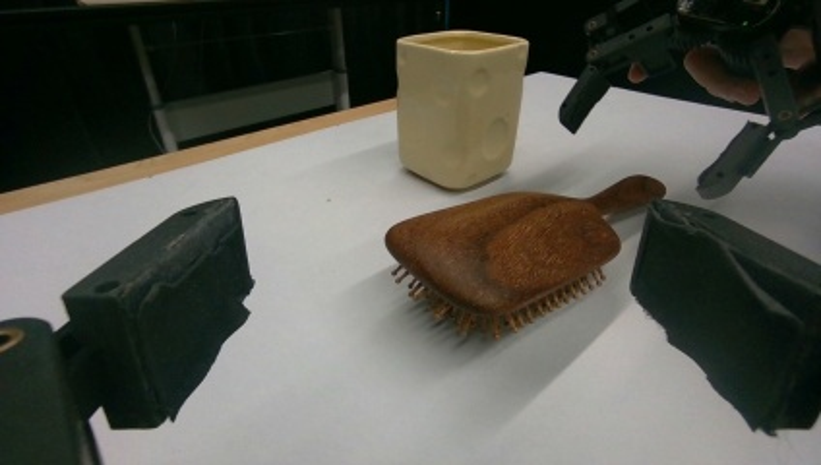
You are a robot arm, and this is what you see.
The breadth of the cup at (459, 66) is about 3.9 in.
